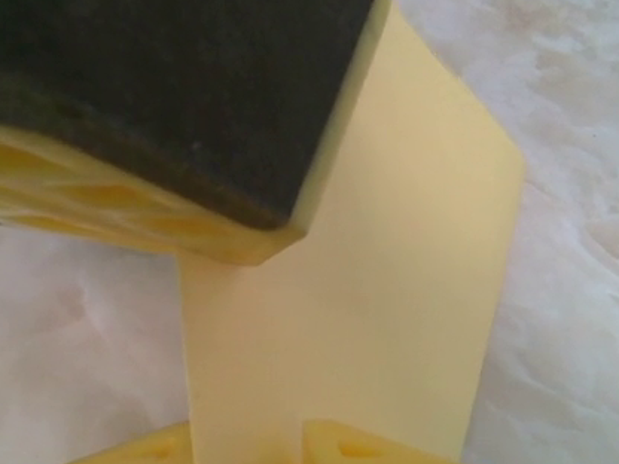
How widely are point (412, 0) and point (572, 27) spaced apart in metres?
0.082

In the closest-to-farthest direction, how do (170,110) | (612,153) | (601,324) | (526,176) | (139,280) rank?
1. (170,110)
2. (139,280)
3. (601,324)
4. (526,176)
5. (612,153)

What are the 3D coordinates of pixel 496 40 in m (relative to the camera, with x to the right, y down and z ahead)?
(0.082, -0.085, 0.265)

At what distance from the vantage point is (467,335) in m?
0.155

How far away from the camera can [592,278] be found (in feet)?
0.610

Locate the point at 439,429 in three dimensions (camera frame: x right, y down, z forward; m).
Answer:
(0.029, 0.045, 0.135)

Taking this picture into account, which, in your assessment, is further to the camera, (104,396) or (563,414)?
(563,414)

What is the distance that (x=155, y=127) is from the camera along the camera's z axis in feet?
0.124

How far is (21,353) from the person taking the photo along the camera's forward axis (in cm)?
12.6

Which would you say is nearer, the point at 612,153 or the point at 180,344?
the point at 180,344

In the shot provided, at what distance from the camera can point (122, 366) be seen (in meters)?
0.131

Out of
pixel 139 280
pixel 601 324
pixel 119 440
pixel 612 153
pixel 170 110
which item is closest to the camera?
pixel 170 110

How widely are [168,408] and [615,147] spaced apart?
196 mm

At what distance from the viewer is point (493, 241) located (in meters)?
0.179

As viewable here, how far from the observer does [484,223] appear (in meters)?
0.179

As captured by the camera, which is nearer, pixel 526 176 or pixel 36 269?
pixel 36 269

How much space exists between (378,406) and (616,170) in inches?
6.13

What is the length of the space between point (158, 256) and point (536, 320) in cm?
10.6

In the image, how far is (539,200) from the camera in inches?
8.00

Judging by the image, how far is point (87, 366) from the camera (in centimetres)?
12.8

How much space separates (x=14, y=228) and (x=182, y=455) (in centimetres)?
9.7

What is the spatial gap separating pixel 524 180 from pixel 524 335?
0.211 ft

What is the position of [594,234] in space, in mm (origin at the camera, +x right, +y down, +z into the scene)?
(93, 1, 199)
